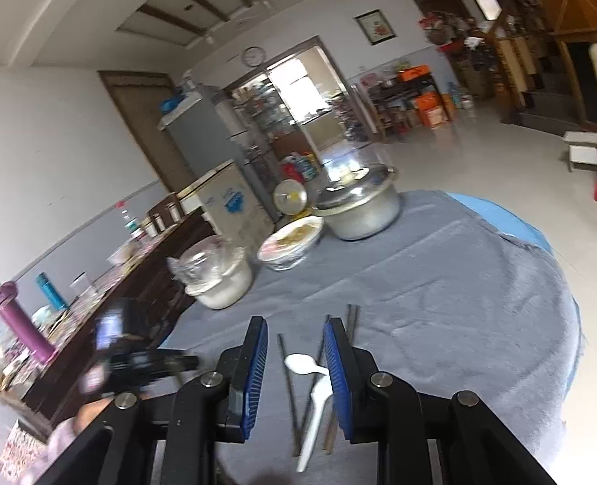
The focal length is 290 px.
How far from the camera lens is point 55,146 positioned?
1.454m

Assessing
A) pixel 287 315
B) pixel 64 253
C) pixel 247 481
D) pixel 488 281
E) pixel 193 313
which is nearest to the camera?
pixel 247 481

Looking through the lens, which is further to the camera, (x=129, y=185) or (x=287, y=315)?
(x=129, y=185)

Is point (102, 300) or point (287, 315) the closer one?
point (287, 315)

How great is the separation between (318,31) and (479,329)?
4.909m

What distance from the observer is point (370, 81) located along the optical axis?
3973 mm

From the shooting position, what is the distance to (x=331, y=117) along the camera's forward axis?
4715mm

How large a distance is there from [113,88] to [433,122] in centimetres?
409.0

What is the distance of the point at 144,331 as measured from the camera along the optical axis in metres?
0.298

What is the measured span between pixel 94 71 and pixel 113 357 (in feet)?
10.593

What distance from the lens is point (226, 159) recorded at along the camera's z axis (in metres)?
3.021

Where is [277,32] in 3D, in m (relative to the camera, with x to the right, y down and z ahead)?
(-0.325, -3.425, 3.752)

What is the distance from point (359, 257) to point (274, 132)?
4511 mm

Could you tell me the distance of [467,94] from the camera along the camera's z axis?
3472 mm

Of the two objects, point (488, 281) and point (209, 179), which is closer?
point (488, 281)

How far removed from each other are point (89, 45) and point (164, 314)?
2.780 m

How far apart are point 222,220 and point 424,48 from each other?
4.330 meters

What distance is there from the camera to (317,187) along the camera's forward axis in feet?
12.218

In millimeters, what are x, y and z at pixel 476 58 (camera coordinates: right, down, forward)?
(1779, -1846, 2025)

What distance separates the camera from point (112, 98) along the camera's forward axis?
220.7cm

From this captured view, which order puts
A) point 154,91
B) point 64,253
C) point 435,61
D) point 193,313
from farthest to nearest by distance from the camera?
point 435,61
point 154,91
point 64,253
point 193,313

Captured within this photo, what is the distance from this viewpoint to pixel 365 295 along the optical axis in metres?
0.463

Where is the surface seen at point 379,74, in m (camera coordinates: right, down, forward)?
(1.303, -2.684, 3.904)
